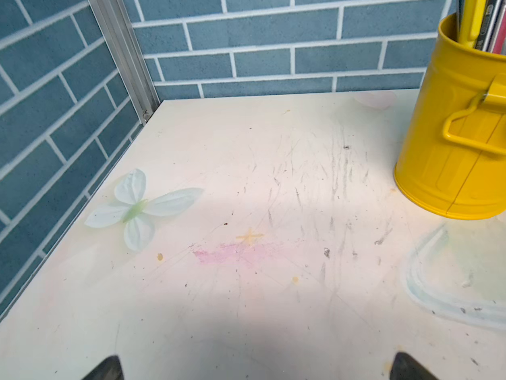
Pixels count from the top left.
Do you need to move left to be aligned with the pen cup? Yes or no?
No
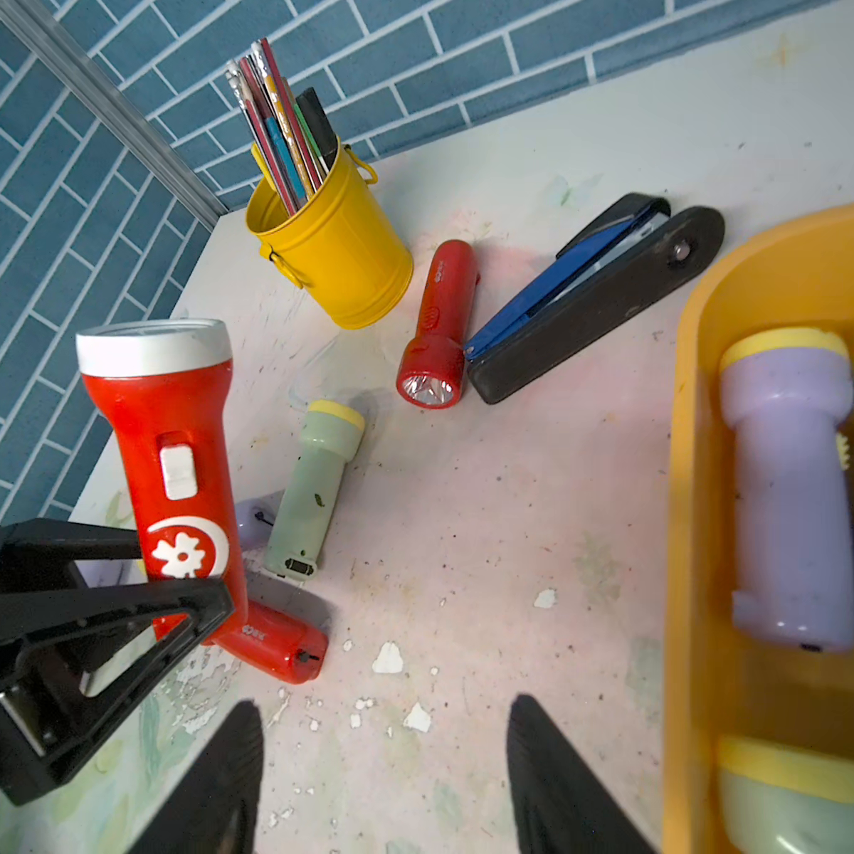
Do you need to move left to be aligned with the red flashlight located at [433, 357]? Yes or no?
No
